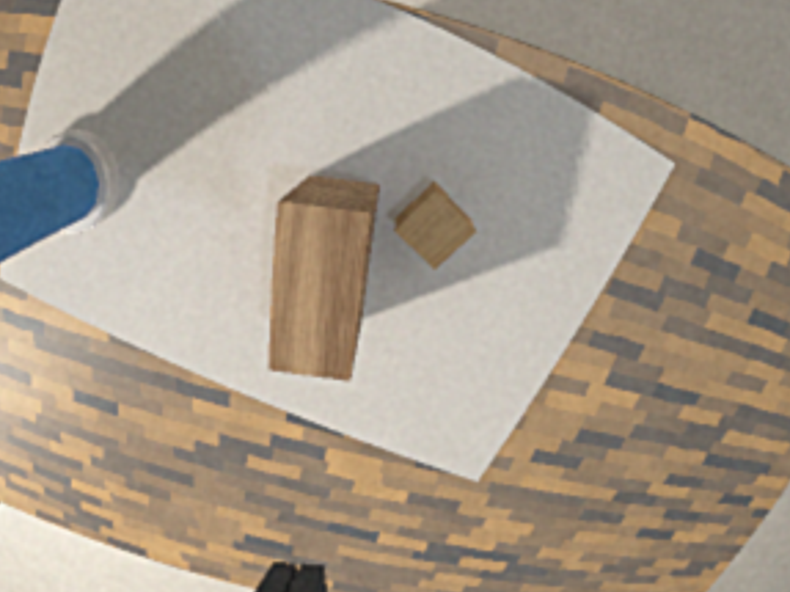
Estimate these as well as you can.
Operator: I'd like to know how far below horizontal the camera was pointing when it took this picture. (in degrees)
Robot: 69 degrees.
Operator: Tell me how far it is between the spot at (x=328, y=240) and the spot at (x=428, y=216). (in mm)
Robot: 89 mm.
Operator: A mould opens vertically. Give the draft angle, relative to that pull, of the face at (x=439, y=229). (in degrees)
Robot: 90 degrees.
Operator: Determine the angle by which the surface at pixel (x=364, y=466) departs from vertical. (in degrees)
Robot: 90 degrees.
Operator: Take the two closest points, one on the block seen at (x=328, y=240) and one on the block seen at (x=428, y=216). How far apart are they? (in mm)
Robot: 16 mm.
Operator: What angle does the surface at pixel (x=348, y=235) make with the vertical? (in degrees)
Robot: 90 degrees.
